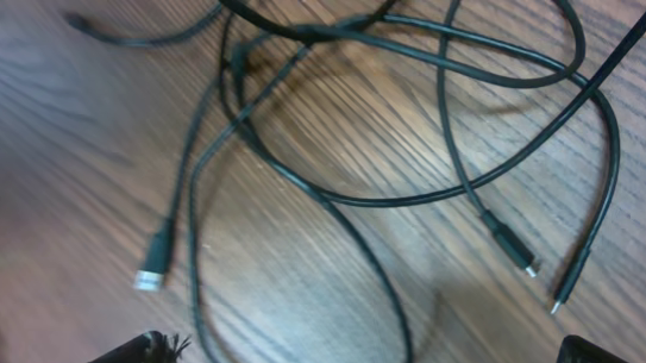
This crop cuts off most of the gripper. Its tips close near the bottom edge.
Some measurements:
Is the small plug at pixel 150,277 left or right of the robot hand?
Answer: Left.
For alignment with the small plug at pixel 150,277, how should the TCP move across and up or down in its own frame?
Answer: Left by 152 mm and down by 80 mm.
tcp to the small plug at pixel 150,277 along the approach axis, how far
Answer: 149 mm.
